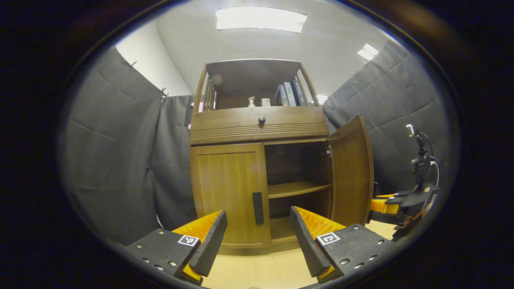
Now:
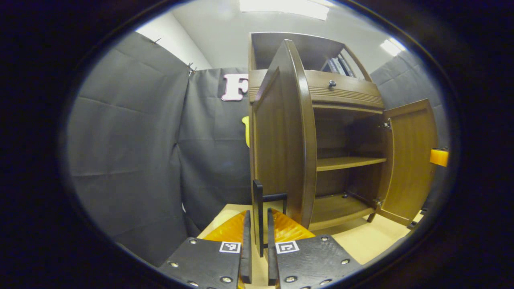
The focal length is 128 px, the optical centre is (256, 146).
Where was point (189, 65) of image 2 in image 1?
[162, 90]
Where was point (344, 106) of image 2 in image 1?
[273, 141]
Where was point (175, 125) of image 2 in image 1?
[148, 151]
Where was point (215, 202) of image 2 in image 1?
[186, 218]
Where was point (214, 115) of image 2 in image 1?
[180, 143]
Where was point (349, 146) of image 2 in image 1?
[301, 169]
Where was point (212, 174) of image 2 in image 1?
[181, 195]
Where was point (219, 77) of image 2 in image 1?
[187, 105]
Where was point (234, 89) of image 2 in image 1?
hidden
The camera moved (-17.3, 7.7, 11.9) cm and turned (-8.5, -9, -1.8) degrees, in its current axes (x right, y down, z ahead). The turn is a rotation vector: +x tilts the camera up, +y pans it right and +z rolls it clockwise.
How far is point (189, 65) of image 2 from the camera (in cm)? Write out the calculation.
Match in image 1: (162, 90)
Lens distortion: too large to triangulate
Estimated depth ≈ 104.7 cm
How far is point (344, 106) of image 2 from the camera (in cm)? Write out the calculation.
Match in image 1: (273, 141)
Lens distortion: too large to triangulate
Estimated depth ≈ 37.3 cm
